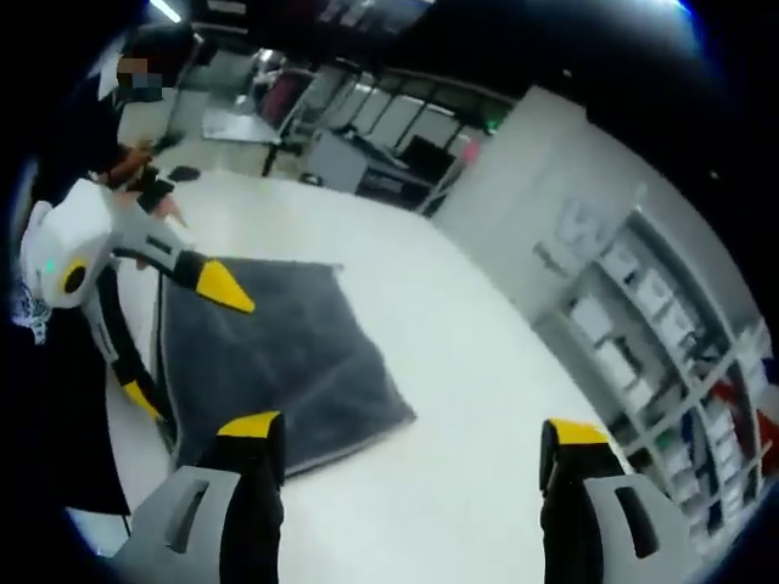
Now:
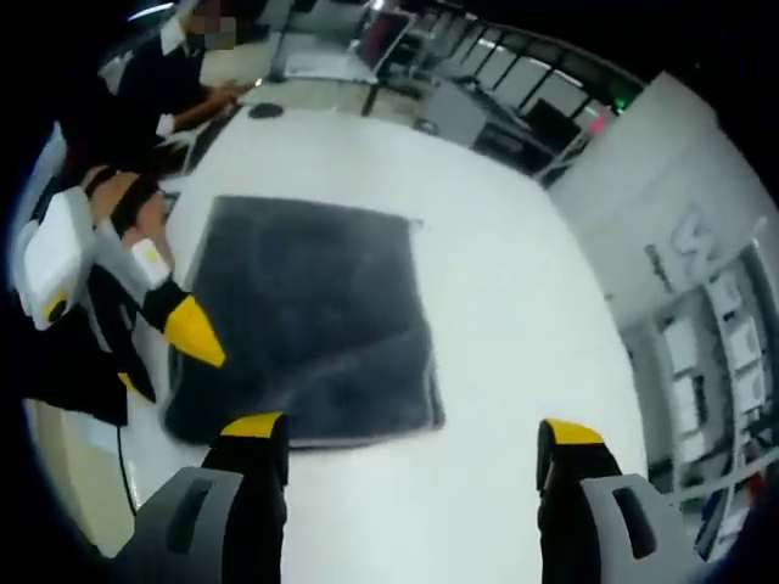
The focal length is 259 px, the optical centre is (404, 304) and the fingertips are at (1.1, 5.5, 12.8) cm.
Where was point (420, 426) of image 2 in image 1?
[399, 422]
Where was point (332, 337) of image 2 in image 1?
[302, 369]
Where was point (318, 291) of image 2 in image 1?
[278, 333]
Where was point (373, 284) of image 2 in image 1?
[320, 320]
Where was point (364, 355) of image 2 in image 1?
[333, 378]
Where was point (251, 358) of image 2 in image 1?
[240, 398]
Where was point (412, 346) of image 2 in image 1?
[368, 363]
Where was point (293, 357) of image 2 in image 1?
[278, 390]
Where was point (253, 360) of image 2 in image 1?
[243, 399]
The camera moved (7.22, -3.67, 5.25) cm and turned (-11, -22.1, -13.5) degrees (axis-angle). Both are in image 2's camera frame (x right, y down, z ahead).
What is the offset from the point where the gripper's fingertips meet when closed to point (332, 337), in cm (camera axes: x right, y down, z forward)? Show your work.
Same point in image 1: (302, 369)
Lens distortion: too large to triangulate
Estimated depth ≈ 29.5 cm
Right of the camera ≈ -8.5 cm
Down from the camera ≈ 4.0 cm
Offset = (right, down, depth) - fingertips = (-8.5, 4.0, 29.5) - (1.1, 5.5, 12.8) = (-9.6, -1.5, 16.7) cm
Between the fingers? no
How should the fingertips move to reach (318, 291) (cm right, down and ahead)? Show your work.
Same point in image 1: (278, 333)
Lens distortion: too large to triangulate
Estimated depth ≈ 31.3 cm
Right of the camera ≈ -10.9 cm
Down from the camera ≈ -1.6 cm
Offset = (right, down, depth) - fingertips = (-10.9, -1.6, 31.3) - (1.1, 5.5, 12.8) = (-12.0, -7.1, 18.5) cm
Between the fingers? no
